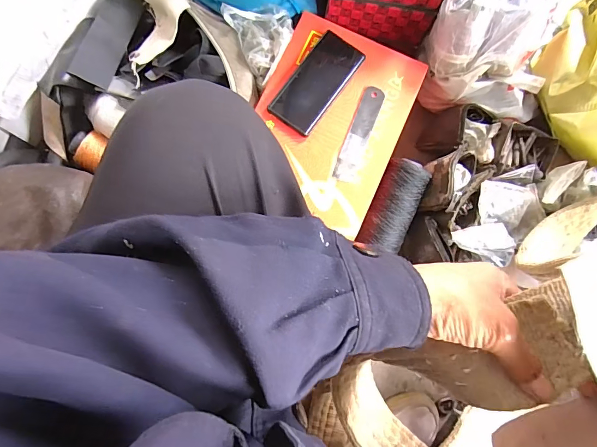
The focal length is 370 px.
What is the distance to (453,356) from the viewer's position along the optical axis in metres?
0.28

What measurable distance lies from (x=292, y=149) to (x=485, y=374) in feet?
1.23

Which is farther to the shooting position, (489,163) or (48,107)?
(489,163)

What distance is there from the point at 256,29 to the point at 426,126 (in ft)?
1.08

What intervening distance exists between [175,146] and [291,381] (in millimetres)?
163

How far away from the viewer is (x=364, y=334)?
0.761 ft

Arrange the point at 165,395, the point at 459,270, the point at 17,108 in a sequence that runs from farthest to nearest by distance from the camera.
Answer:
the point at 17,108 → the point at 459,270 → the point at 165,395

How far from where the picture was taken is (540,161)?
0.58m

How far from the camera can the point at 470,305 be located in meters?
0.24

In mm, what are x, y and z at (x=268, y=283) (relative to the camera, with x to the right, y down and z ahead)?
(-15, 31, 190)

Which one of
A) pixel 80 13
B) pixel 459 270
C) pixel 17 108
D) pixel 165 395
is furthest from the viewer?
pixel 80 13

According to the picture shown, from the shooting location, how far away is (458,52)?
1.706 ft

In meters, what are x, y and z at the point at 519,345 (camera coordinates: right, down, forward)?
(0.146, 0.081, 0.242)

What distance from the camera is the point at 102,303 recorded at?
0.16m

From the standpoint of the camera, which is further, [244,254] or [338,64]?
[338,64]

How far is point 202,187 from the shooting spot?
0.808 ft

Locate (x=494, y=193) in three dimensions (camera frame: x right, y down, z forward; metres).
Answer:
(0.295, -0.045, 0.551)

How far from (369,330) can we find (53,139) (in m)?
0.53

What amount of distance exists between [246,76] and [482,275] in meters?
0.44

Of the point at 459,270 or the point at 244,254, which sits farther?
the point at 459,270

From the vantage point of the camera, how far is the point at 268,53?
1.773 feet

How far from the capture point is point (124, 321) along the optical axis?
0.533 ft

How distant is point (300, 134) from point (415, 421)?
0.48 m
